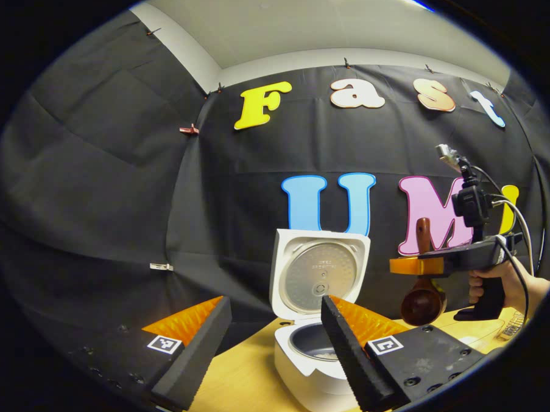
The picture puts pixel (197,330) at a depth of 8.3 cm.
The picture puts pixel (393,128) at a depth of 60.6 cm.
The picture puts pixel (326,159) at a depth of 67.6 cm.
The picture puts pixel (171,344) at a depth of 5.9 cm.
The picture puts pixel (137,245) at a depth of 54.9 cm.
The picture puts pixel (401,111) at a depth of 59.5 cm.
